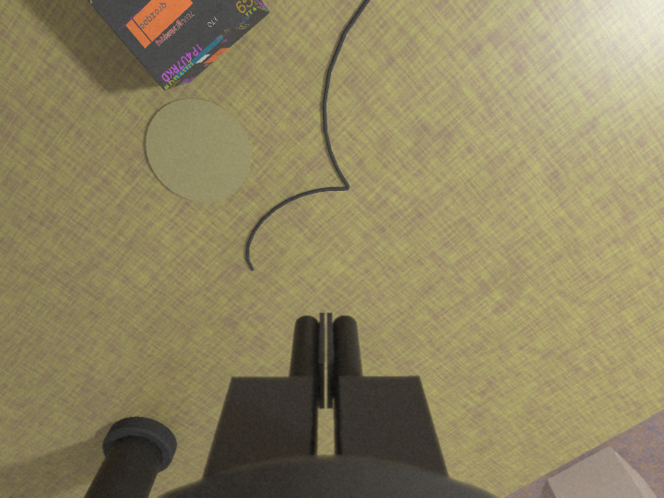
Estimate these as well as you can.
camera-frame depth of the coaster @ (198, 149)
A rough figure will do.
The camera is 41cm from the coaster @ (198, 149).

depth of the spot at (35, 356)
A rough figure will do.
The camera is 52cm from the spot at (35, 356).

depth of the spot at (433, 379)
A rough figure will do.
The camera is 53cm from the spot at (433, 379).

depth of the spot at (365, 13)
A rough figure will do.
The camera is 36cm from the spot at (365, 13).

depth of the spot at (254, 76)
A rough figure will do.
The camera is 38cm from the spot at (254, 76).

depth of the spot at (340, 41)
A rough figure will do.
The camera is 37cm from the spot at (340, 41).

